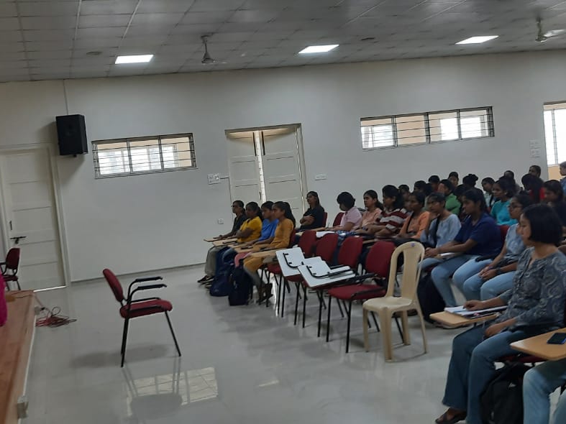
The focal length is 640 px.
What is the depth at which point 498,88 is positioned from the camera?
11.7 meters

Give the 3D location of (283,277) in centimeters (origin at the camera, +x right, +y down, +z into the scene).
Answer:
(0, 65, 645)

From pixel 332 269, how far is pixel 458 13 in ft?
14.2

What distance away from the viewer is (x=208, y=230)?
10.5 metres

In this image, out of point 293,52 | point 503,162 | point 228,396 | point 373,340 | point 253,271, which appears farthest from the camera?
point 503,162

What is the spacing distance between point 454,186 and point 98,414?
21.2ft

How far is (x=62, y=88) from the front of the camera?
384 inches

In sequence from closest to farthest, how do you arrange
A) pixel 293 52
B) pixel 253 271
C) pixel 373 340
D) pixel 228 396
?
1. pixel 228 396
2. pixel 373 340
3. pixel 253 271
4. pixel 293 52

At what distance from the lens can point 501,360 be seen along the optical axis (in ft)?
10.3

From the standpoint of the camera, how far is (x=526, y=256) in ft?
11.7

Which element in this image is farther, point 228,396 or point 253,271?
point 253,271

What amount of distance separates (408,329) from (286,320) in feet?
4.76

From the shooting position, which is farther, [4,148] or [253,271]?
[4,148]

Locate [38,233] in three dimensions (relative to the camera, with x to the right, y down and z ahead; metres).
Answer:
(-3.82, 0.34, 9.85)

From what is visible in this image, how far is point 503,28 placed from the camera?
30.9ft

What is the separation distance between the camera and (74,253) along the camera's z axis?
9.89 m

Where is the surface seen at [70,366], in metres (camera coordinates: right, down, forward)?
(-1.75, 1.28, 5.23)

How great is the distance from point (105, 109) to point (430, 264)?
629 centimetres

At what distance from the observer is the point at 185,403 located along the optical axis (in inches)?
161

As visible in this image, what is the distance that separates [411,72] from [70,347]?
25.7 feet

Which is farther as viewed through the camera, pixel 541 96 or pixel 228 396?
pixel 541 96

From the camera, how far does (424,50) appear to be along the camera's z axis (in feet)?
34.8

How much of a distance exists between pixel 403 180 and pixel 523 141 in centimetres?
244
